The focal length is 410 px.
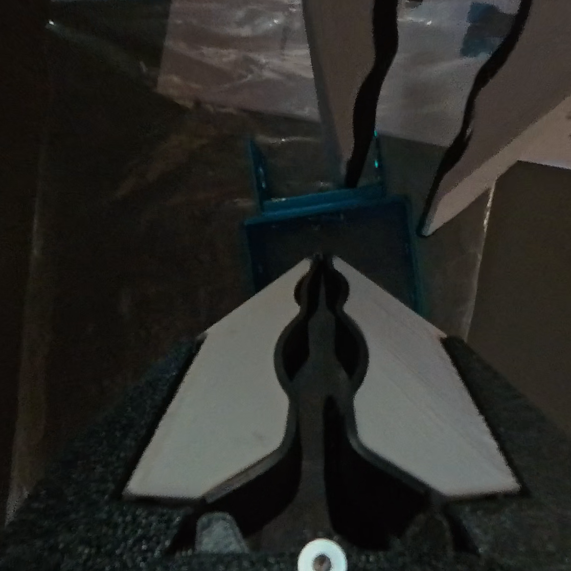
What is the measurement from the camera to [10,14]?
18.0 cm

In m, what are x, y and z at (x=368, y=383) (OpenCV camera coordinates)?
(0.018, 0.020, 0.081)

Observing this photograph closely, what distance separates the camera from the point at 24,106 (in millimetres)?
180

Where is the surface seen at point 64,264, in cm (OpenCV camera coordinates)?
(-8.8, -0.7, 17.9)

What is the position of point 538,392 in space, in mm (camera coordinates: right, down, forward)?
(97, 42, 145)

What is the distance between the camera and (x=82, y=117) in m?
0.176

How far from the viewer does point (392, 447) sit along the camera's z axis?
0.068 metres

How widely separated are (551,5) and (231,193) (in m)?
0.114

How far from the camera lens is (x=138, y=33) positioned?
171mm

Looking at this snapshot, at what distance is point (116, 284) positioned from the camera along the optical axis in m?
0.175

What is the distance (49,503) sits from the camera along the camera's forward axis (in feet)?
0.213

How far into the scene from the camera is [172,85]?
16.9cm

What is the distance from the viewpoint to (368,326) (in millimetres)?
96
